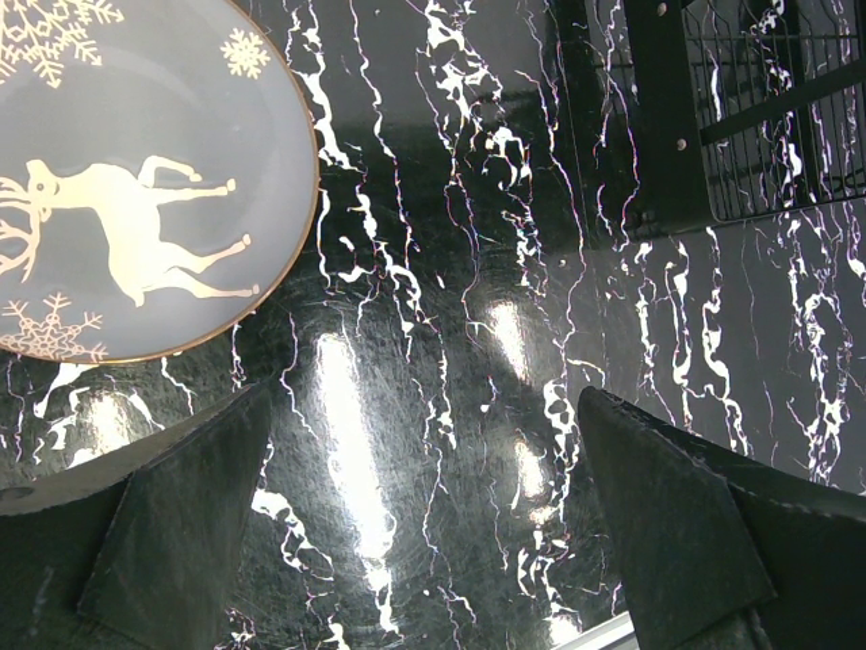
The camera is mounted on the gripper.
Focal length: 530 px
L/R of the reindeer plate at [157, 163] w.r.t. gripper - left
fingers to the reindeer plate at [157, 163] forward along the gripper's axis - 6.7 in
